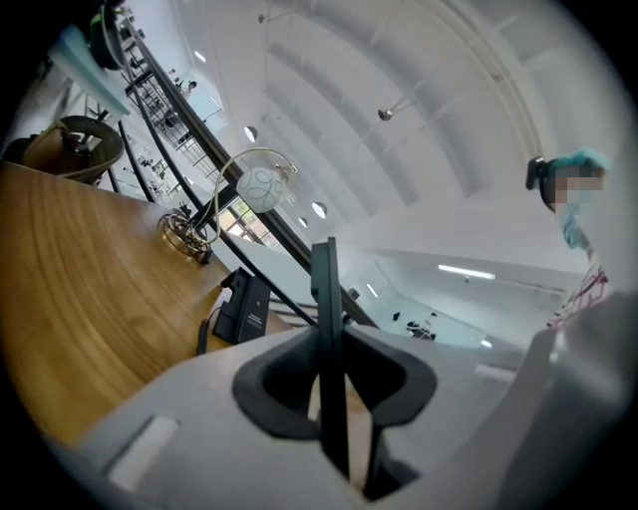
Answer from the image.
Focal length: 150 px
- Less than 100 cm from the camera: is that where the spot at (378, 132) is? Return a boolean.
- False
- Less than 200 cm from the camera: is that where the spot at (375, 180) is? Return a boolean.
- False
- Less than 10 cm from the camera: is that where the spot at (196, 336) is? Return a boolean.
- False
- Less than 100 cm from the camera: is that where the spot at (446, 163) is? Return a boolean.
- False
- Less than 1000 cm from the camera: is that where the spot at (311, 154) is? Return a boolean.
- True
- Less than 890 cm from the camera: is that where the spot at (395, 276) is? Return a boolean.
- True
